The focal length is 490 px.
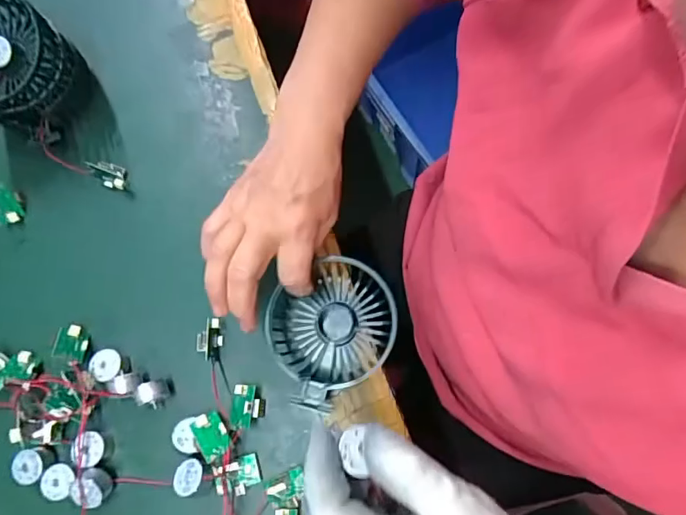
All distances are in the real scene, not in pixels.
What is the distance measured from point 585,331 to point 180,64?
15.16 inches

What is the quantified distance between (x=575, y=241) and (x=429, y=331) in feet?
0.726

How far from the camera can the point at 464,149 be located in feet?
1.028

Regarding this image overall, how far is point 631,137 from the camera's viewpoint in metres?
0.214

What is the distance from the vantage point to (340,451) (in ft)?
0.773

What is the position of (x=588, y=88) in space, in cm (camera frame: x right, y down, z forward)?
(12.1, -8.3, 23.3)

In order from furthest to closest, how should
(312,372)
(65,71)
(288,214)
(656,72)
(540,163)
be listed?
1. (65,71)
2. (312,372)
3. (288,214)
4. (540,163)
5. (656,72)

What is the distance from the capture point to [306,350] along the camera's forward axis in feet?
1.169

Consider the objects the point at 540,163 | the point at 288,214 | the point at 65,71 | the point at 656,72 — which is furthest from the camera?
the point at 65,71

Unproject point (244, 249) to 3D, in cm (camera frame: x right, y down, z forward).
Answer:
(-6.1, -0.5, 30.4)

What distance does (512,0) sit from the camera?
25.3cm

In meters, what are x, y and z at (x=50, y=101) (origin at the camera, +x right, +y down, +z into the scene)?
(-0.230, -0.123, 0.394)

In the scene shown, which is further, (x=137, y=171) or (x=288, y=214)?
(x=137, y=171)

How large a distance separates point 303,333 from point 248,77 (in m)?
0.226

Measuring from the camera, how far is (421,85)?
97.4 centimetres

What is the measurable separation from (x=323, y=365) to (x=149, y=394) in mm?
122

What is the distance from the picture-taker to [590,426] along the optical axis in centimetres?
26.8

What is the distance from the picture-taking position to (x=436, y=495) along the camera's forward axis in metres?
0.212

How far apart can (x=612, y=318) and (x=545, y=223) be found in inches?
2.50

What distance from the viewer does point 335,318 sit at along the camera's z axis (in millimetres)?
358

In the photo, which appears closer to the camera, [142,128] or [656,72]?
[656,72]

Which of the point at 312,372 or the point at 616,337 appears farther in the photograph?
the point at 312,372

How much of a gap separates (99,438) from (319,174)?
0.242 meters
